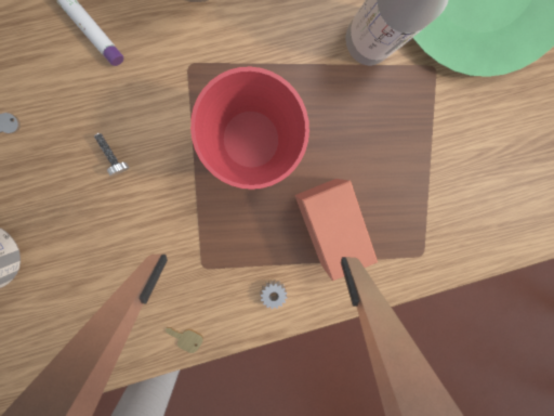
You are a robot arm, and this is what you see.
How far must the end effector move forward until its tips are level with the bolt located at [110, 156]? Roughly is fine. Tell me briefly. 0.14 m ahead.
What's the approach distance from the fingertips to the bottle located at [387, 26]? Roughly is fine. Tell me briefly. Approx. 0.15 m.
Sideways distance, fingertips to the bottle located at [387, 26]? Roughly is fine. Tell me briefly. It's 0.10 m right.
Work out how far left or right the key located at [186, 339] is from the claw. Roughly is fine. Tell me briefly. I'd say 0.09 m left.
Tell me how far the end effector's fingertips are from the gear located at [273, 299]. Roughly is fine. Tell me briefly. 0.18 m in a straight line.
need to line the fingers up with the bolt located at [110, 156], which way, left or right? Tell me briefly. Should be left.
